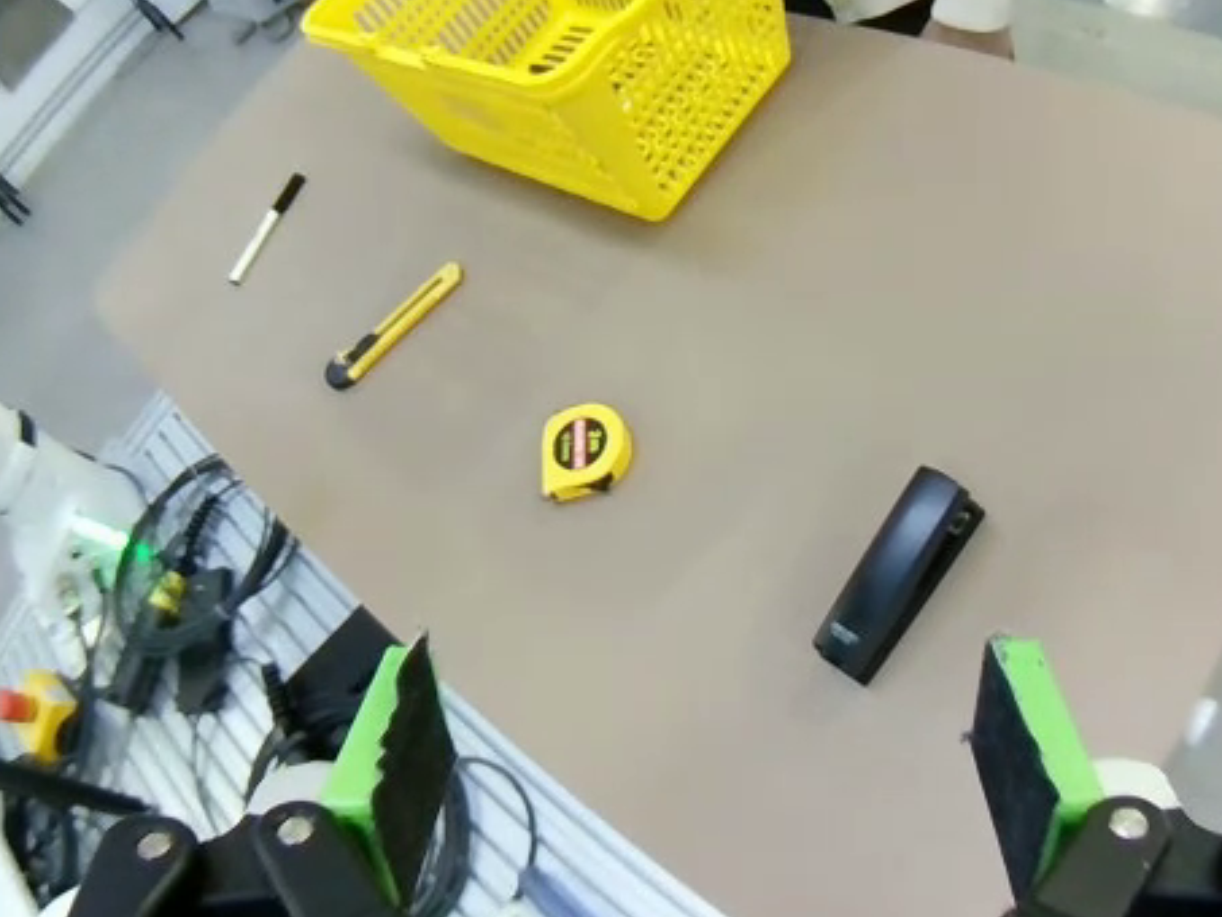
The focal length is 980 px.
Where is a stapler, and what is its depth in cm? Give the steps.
Position in the image: (894, 570)
Endpoints: (831, 666), (957, 484)
Size in the image = √((957 - 831)² + (666 - 484)²) = 221 px
Real size ≈ 11.5 cm
Depth = focal length × real size / size in the image = 980 × 11.5 / 221 = 51.0 cm
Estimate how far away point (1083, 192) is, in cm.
61.6
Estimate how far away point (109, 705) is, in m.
0.868
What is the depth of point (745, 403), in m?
0.628
